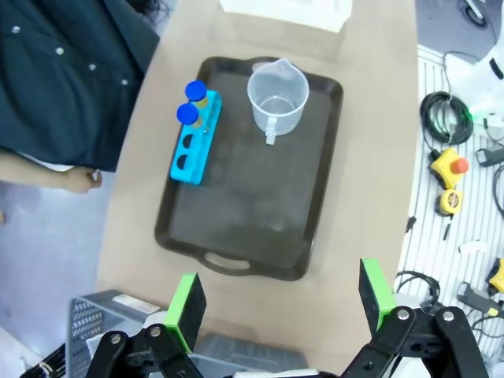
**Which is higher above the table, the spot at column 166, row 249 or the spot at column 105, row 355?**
The spot at column 105, row 355.

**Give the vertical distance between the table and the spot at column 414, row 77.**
0 mm.

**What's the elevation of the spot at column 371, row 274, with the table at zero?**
406 mm.

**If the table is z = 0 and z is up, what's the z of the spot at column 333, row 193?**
0 mm.

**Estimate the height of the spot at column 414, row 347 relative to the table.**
439 mm.

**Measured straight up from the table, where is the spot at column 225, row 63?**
17 mm.

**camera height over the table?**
528 mm.

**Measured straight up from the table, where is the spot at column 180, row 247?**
16 mm.

